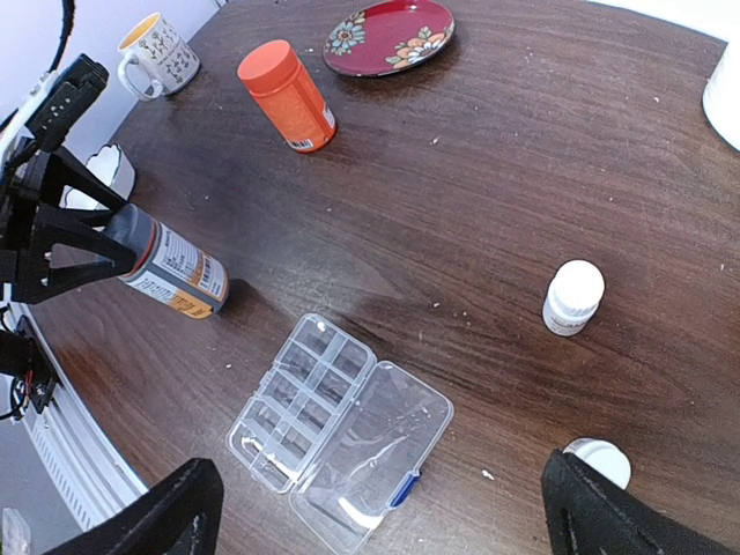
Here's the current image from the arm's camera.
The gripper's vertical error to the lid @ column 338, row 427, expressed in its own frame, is 12 cm down.
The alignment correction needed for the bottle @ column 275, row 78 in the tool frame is 8 cm left and 12 cm up.
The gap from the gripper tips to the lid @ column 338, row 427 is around 19 cm.
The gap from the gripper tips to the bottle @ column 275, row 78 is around 30 cm.
